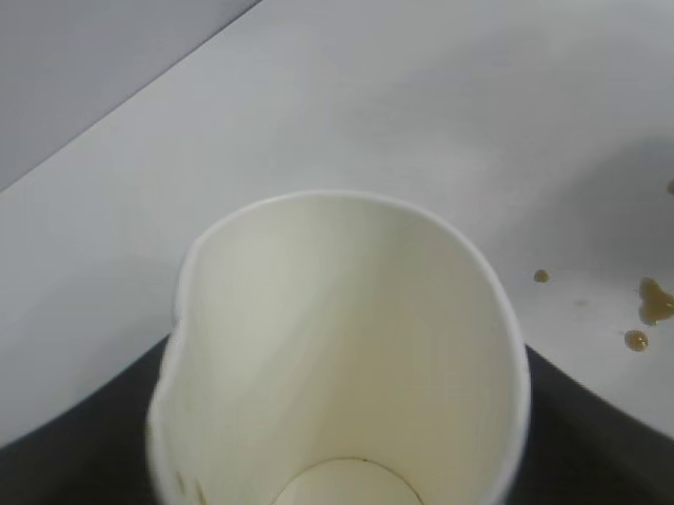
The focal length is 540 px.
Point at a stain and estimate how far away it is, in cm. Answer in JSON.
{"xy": [656, 307], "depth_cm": 22.2}
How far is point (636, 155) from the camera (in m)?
0.248
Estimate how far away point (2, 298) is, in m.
0.291
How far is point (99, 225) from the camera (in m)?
0.297
